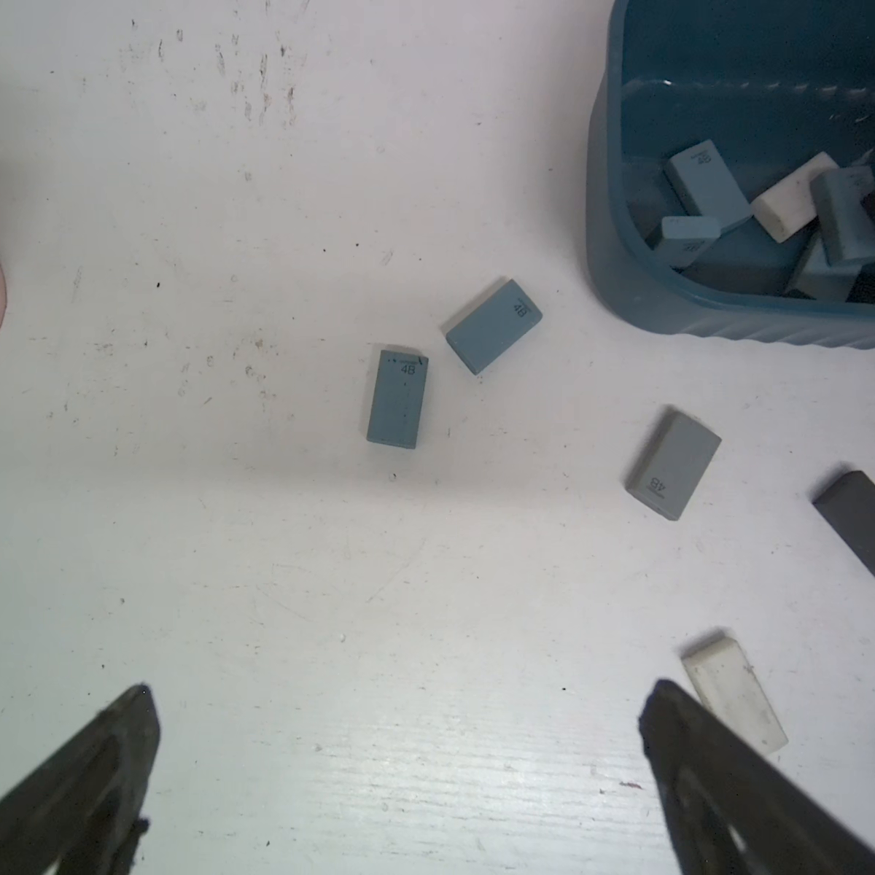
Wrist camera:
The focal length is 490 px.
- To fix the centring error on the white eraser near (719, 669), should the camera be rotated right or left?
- Right
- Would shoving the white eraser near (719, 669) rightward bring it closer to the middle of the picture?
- No
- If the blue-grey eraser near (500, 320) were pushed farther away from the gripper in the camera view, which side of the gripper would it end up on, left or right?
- Right
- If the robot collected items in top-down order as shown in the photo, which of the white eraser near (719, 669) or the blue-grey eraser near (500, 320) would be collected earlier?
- The blue-grey eraser
